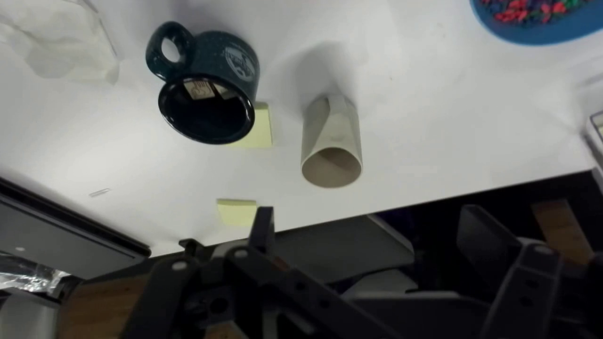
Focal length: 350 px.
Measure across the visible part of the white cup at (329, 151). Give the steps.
Actual size ≈ 12.6 cm
Opposite edges: (324, 94), (333, 187)
Size in the image = √((333 - 324)² + (187 - 94)²) = 93 px
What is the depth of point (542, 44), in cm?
32.9
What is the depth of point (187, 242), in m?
0.816
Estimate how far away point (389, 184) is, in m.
0.621
